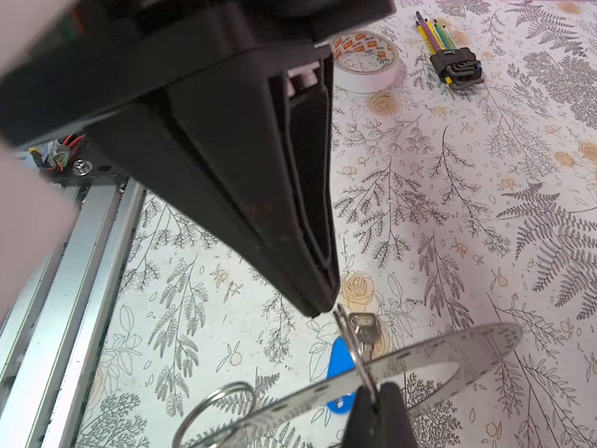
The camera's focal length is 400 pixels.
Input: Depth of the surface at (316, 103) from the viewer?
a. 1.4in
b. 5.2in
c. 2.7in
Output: b
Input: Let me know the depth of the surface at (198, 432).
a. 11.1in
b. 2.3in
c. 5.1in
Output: a
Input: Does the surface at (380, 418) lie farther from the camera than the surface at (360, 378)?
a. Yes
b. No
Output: b
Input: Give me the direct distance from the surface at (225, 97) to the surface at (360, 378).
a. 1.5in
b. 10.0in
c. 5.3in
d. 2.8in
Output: d
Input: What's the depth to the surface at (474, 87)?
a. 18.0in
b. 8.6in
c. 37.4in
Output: a
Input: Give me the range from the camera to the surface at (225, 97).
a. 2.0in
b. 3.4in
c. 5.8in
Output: b
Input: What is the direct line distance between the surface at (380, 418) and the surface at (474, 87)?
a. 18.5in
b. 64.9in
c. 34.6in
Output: a
